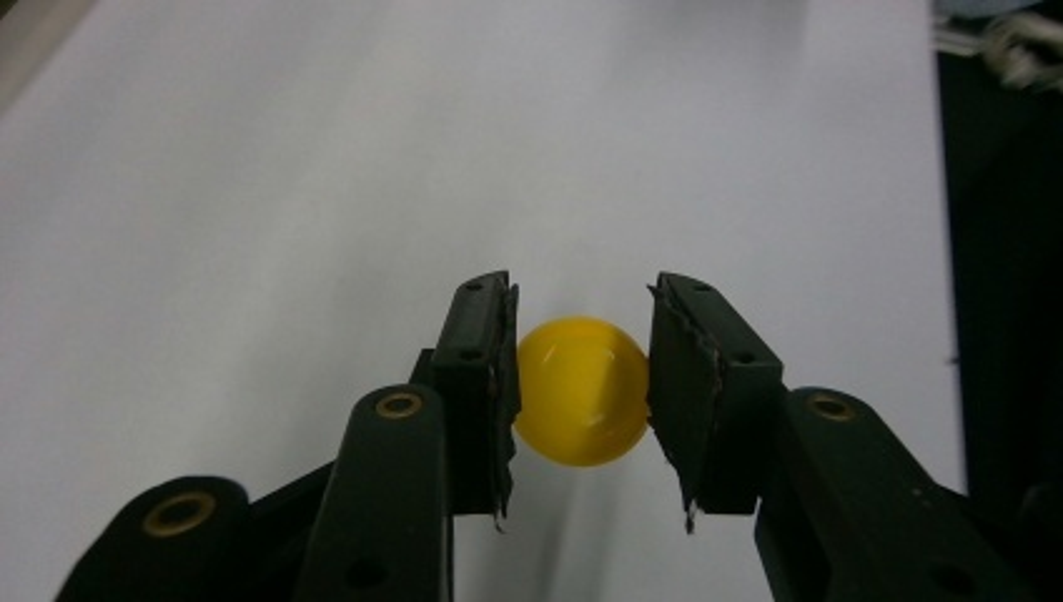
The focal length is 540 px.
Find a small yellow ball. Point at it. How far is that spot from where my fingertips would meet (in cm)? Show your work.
Where the fingertips would meet: at (581, 332), depth ≈ 11.2 cm
Small yellow ball: at (582, 387), depth ≈ 8.8 cm
Ahead = object depth - fingertip depth = 8.8 - 11.2 = -2.4 cm
Right of the fingertips ≈ -0.2 cm
Down from the fingertips ≈ 0.7 cm
Distance = √(ahead² + right² + down²) = √((-2.4)² + (-0.2)² + 0.7²) = 2.5 cm
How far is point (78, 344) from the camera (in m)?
0.152
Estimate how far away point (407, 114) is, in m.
0.188
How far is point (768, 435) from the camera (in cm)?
7.2
